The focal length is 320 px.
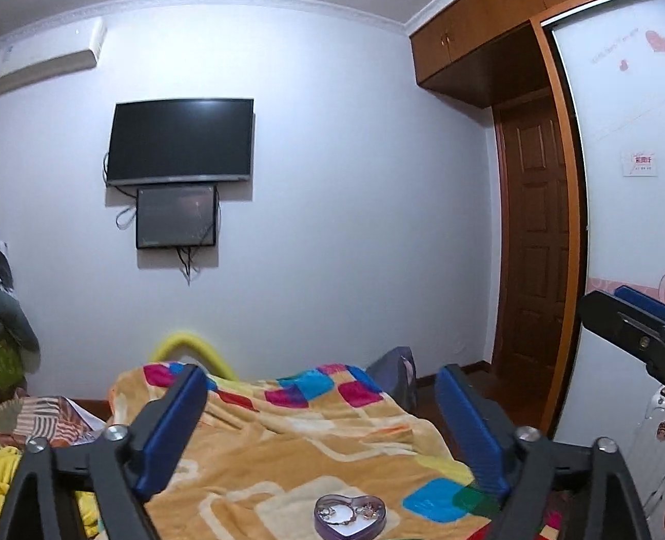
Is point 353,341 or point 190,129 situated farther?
point 353,341

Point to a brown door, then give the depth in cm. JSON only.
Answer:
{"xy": [533, 239], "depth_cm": 178.4}

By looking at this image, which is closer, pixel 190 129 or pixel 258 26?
pixel 190 129

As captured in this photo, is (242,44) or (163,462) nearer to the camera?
(163,462)

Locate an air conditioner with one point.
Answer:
(47, 57)

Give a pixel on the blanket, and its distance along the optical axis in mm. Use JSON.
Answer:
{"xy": [280, 444], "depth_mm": 509}

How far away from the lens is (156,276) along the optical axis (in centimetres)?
137.2

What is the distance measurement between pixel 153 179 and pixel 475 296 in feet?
7.083

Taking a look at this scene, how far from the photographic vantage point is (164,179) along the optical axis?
1.284 meters

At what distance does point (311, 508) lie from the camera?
1.252 feet

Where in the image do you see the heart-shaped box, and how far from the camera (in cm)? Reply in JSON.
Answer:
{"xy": [350, 519], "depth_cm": 33.9}

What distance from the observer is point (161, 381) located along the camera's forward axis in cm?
68.7

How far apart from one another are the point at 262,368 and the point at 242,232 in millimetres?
727

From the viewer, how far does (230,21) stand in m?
1.358

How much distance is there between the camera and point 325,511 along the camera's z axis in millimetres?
361

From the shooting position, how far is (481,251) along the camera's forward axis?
2.114m

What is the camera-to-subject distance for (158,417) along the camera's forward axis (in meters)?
0.080

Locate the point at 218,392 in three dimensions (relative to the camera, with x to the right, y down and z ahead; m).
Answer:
(-0.313, 0.337, 0.785)

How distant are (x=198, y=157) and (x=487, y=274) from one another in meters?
2.046

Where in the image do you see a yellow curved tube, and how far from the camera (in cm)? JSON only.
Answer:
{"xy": [193, 344], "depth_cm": 141.7}

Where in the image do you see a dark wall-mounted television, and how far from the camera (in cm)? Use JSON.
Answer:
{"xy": [182, 141], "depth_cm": 129.4}

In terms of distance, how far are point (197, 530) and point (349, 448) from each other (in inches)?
12.79

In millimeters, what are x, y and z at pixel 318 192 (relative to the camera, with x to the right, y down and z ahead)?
(-73, -414, 1640)
